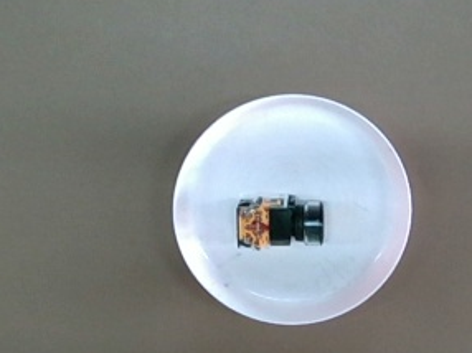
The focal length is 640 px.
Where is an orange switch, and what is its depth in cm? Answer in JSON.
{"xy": [281, 223], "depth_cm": 47.9}
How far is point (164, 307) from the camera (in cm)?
52.4
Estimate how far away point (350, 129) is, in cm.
48.5
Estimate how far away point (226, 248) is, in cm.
50.6
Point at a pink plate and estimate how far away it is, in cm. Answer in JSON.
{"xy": [332, 291], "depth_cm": 52.3}
